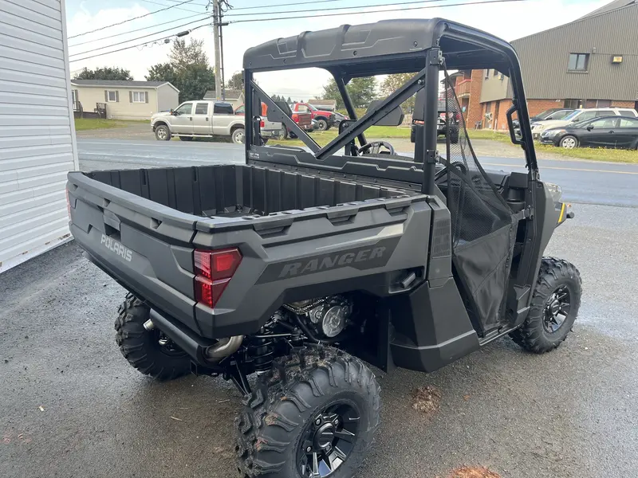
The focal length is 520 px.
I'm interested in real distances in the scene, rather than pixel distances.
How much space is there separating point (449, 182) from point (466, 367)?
1.56 meters

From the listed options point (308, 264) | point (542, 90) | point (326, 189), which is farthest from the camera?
point (542, 90)

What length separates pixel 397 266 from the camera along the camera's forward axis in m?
2.48

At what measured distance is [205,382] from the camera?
3570mm

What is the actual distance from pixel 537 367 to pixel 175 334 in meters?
2.64

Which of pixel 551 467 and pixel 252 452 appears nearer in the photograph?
pixel 252 452

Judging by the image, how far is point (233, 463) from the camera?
9.00 feet

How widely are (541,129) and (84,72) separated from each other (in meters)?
54.3

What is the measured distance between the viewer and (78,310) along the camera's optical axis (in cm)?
470

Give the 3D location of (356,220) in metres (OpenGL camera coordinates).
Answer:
(0.17, 0.08, -2.31)

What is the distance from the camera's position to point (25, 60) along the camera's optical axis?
6.14 m

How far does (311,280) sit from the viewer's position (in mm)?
2229

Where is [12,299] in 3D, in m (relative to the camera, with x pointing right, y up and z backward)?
(-2.92, -0.57, -4.92)

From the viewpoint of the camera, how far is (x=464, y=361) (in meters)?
3.81

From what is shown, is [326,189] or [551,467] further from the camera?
[326,189]

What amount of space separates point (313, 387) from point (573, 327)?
2.98 m

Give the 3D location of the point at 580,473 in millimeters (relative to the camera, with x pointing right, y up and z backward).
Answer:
(1360, -1219, -2676)

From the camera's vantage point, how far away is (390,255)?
2.44 metres

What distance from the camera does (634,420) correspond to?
3.12m

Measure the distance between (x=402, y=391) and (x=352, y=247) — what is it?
156 centimetres

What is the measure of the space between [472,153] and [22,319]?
12.9 feet

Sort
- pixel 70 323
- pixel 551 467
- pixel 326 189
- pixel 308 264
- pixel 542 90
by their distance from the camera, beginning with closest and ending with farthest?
pixel 308 264 < pixel 551 467 < pixel 326 189 < pixel 70 323 < pixel 542 90
